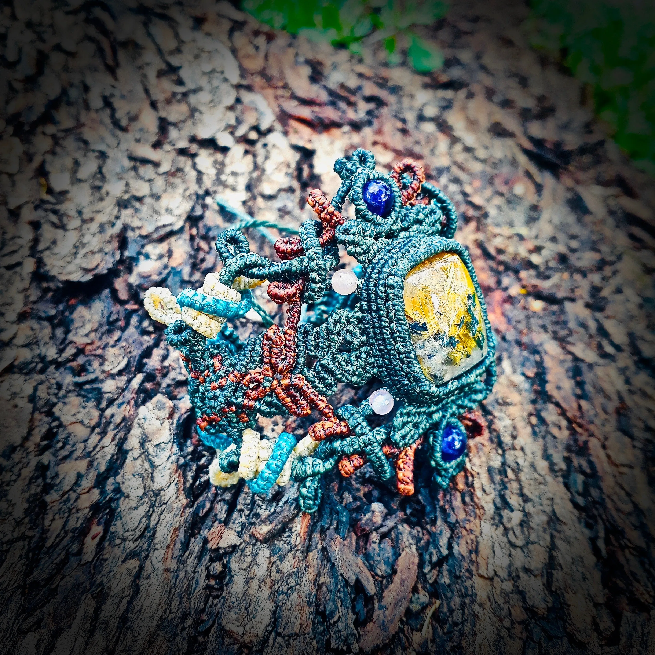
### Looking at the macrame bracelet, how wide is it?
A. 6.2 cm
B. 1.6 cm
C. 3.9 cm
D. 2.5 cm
A

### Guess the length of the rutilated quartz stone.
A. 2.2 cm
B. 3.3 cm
A

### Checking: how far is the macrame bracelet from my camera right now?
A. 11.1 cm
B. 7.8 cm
A

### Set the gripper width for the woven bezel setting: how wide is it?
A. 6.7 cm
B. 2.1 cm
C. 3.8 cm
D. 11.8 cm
B

